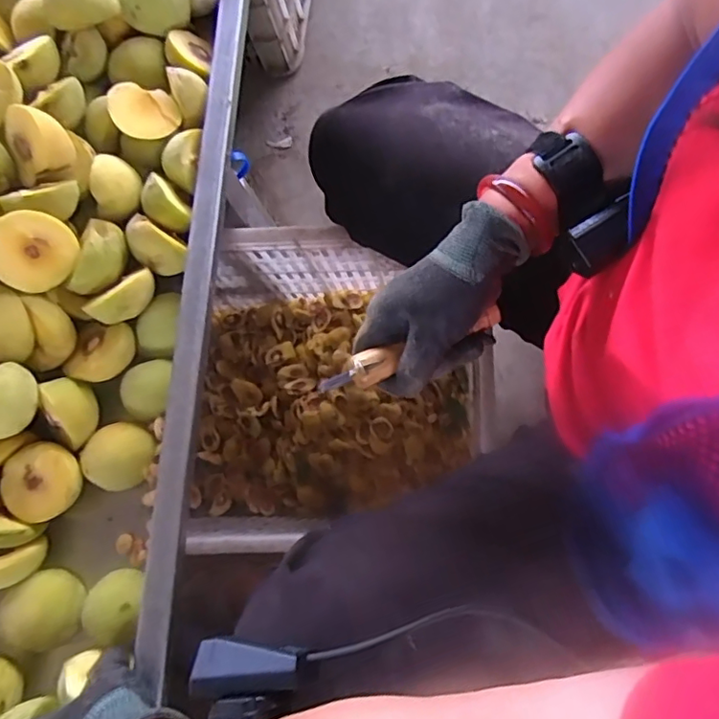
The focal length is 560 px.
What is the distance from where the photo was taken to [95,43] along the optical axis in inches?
21.15

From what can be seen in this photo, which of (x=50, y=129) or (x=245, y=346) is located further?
(x=245, y=346)

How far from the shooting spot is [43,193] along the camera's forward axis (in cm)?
47.4

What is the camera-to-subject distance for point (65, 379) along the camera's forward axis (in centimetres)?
50.0

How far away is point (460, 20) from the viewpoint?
952 mm

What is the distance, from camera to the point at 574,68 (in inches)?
36.86

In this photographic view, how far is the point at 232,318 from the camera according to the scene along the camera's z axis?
901mm

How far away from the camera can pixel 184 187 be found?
529 mm

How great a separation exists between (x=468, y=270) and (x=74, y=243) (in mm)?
326

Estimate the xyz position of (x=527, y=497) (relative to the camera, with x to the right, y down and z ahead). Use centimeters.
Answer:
(13.2, 10.6, 41.7)

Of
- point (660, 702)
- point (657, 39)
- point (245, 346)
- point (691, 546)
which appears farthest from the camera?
point (245, 346)

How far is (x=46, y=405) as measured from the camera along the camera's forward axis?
0.495 meters

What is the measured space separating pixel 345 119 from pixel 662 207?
15.08 inches

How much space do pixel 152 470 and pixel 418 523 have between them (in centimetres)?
23.1

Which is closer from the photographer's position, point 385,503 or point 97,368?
point 97,368

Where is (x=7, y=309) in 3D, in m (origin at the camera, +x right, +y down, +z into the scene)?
(-0.262, -0.039, 0.473)

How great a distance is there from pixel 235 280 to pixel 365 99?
35.1 centimetres

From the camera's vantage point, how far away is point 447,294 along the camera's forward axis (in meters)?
0.360

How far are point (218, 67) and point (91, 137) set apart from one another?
12.9 centimetres

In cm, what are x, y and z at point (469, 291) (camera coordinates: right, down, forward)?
(7.6, -4.5, 36.0)

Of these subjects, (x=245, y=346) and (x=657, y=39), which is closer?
(x=657, y=39)

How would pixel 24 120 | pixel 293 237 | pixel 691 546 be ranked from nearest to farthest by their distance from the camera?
pixel 691 546 → pixel 24 120 → pixel 293 237
